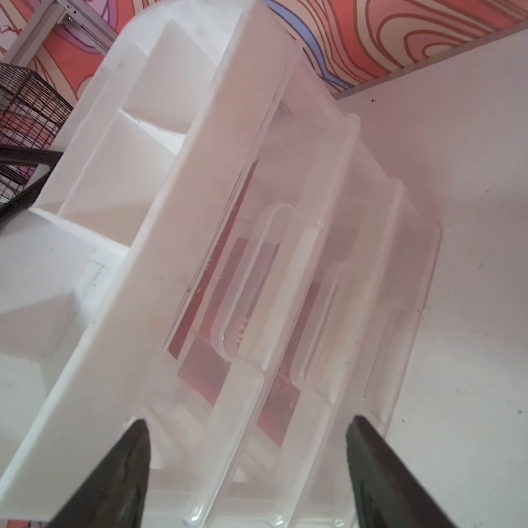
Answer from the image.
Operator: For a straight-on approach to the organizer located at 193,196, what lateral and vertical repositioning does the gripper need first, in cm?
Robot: 3cm left, then 4cm up
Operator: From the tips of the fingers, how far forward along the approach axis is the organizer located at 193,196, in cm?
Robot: about 7cm
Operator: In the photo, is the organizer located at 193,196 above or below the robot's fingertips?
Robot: above
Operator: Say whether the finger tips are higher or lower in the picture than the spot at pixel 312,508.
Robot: higher
